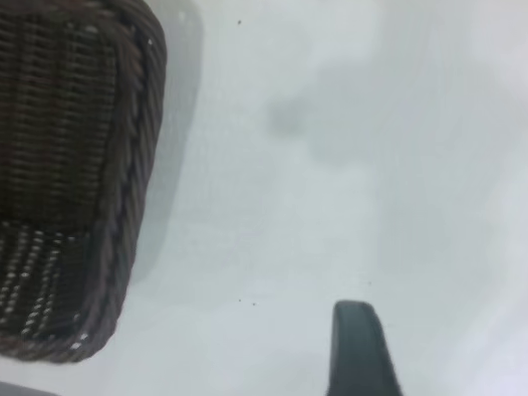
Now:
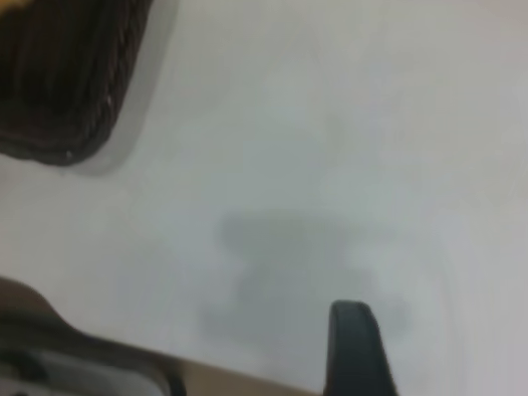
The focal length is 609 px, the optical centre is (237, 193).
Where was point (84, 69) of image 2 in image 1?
[89, 179]
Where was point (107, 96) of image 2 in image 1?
[106, 290]
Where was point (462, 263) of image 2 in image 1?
out of view
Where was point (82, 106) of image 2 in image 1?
[92, 224]
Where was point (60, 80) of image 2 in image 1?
[62, 194]
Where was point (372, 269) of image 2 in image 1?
[452, 379]
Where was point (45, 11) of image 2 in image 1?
[31, 111]
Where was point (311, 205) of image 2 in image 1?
[377, 312]
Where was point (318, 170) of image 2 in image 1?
[386, 272]
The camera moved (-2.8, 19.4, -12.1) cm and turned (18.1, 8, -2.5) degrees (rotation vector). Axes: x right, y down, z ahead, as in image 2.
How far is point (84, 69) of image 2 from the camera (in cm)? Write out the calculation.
Same point in image 1: (89, 179)
Lens distortion: small
Without the rotation = (89, 179) rotated by (-18.1, -8, 2.5) degrees = (-18, 372)
Parallax in y = 372 - 69 = 303 px
Pixels from centre = 372 - 193 = 179 px
Depth = (focal length * move down - pixels from centre * move ahead) / parallax = (609 * 19.4 - 179 * (-12.1)) / 303 = (11814.6 - (-2165.9)) / 303 = 13980.5 / 303 = 46.1 cm
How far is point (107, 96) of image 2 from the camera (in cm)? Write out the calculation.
Same point in image 1: (106, 290)
Lens distortion: small
Without the rotation = (106, 290) rotated by (-18.1, -8, 2.5) degrees = (-17, 506)
Parallax in y = 506 - 96 = 410 px
Pixels from centre = 506 - 193 = 313 px
Depth = (focal length * move down - pixels from centre * move ahead) / parallax = (609 * 19.4 - 313 * (-12.1)) / 410 = (11814.6 - (-3787.3)) / 410 = 15601.9 / 410 = 38.1 cm
